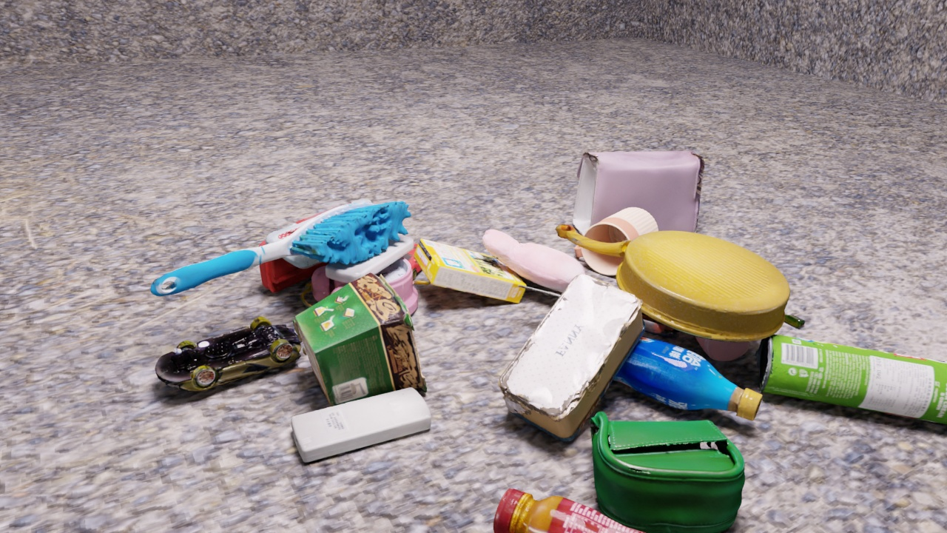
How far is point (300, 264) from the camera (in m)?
0.909
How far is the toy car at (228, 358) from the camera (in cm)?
75.7
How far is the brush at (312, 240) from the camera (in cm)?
82.1
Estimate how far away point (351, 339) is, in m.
0.686
